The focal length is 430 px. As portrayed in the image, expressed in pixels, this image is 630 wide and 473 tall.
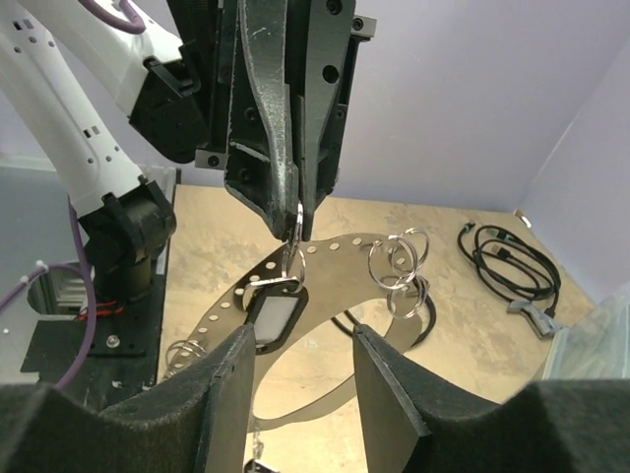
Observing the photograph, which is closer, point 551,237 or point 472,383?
point 472,383

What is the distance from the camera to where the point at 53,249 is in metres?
0.546

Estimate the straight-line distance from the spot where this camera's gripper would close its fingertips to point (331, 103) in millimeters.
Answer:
98

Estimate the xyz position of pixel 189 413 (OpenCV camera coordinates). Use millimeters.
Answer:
(-21, 29, 69)

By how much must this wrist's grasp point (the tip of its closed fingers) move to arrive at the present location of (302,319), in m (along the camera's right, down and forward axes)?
(-0.001, 0.004, 0.019)

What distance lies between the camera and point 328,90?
190mm

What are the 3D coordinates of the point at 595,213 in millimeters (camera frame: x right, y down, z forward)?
(515, -43, 786)

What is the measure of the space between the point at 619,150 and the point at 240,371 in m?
0.872

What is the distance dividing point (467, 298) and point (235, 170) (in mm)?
550

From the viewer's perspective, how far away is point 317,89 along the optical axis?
189 millimetres

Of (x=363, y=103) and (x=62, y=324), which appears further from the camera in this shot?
(x=363, y=103)

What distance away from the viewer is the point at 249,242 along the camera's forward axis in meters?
0.662

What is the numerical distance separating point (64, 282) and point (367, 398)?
0.513m

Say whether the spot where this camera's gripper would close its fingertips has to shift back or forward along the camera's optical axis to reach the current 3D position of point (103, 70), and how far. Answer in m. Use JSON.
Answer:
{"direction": "forward", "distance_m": 0.180}

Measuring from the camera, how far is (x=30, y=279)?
1.634 ft

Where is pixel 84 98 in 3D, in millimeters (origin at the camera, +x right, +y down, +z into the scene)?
(-226, -135, 414)

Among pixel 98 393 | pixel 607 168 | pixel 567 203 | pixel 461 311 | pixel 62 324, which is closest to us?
pixel 98 393

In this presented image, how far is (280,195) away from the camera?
0.163 m

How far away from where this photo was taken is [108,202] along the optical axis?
413 millimetres

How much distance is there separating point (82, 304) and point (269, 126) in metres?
0.424

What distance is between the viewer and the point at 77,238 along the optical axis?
0.432 meters

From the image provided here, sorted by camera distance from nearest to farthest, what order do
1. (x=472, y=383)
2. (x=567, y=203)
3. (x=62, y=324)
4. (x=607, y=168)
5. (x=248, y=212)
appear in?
(x=62, y=324) < (x=472, y=383) < (x=248, y=212) < (x=607, y=168) < (x=567, y=203)

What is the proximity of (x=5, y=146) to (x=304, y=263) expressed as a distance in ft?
2.338

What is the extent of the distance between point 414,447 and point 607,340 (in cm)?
41.6

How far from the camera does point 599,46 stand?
76.1 centimetres

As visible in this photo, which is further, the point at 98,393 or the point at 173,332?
the point at 173,332

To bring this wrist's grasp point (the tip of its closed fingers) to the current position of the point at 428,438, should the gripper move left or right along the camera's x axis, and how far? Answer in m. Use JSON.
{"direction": "right", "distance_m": 0.019}
